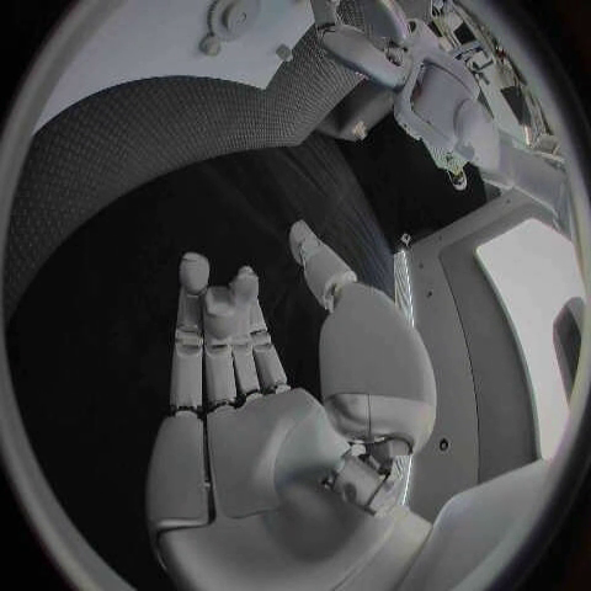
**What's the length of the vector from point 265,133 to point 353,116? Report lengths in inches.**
45.1 inches

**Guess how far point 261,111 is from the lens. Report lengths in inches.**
11.4 inches

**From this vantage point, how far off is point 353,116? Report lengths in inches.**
39.0 inches

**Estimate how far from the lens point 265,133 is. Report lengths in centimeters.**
38.7 centimeters

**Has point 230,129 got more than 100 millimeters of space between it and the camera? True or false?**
True

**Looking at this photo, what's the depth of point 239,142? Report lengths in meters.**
0.336 meters

